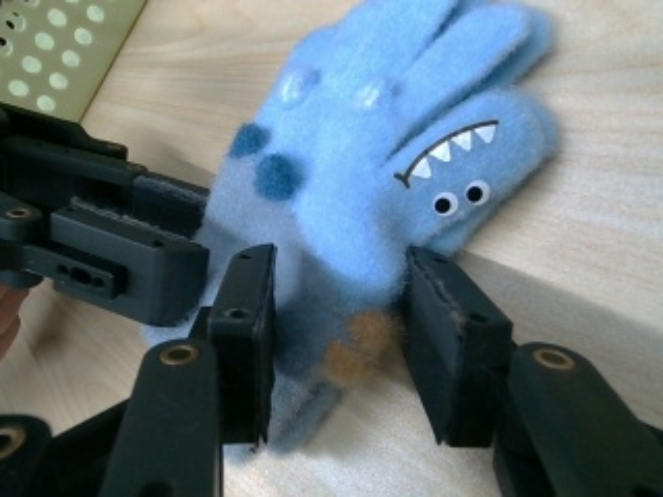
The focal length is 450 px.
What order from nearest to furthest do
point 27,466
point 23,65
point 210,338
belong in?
point 27,466, point 210,338, point 23,65

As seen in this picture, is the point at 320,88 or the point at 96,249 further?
the point at 320,88

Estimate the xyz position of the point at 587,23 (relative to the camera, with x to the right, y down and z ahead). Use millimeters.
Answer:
(61, -54, 113)

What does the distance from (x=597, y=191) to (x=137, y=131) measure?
20.5 cm

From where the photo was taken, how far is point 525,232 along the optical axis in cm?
10.4

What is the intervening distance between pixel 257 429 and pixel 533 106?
0.091 m

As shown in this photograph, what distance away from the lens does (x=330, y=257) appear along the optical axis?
4.32 inches

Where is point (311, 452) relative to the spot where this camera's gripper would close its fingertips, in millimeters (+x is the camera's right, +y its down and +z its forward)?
(-4, 45, 1)

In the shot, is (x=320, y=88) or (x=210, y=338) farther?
(x=320, y=88)

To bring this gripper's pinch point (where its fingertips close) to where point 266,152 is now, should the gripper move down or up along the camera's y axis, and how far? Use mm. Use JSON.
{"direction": "up", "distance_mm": 33}

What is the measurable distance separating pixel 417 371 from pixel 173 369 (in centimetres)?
4.9

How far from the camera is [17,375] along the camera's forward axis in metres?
0.211

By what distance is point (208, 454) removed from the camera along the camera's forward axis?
0.157 feet

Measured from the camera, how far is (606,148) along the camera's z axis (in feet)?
0.333

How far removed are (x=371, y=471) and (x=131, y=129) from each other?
20.2cm

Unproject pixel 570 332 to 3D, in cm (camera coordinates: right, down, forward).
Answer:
(4.7, 1.7, 9.4)

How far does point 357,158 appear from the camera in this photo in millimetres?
115

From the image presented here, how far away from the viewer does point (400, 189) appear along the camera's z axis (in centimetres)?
11.0

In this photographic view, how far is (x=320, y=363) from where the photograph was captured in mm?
105

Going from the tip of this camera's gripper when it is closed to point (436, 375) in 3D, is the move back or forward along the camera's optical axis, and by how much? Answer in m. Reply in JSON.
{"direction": "back", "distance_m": 0.035}

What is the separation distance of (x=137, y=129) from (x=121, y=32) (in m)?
0.087

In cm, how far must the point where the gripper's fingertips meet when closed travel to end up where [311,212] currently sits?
1.7

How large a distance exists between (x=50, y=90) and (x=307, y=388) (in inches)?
9.67

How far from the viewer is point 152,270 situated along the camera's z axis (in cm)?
10.6

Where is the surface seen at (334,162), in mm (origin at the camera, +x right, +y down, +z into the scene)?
(1, -22, 118)

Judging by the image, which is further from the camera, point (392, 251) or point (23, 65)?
point (23, 65)

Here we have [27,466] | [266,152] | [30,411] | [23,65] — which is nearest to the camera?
[27,466]
